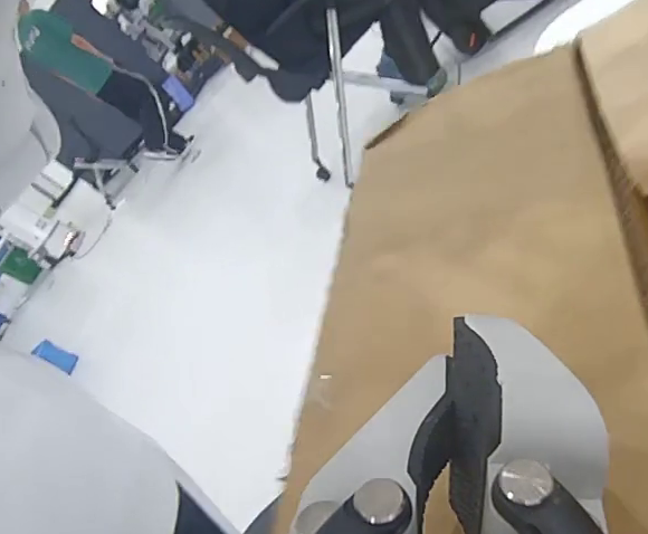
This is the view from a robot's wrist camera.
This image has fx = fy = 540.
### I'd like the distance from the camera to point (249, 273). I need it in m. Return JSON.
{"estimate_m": 2.60}

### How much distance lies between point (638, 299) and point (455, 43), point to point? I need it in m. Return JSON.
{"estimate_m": 2.30}

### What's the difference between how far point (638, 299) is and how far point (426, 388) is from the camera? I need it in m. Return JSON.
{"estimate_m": 0.02}

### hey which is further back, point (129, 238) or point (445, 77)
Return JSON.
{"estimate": "point (129, 238)"}

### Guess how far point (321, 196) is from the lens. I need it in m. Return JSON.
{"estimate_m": 2.48}

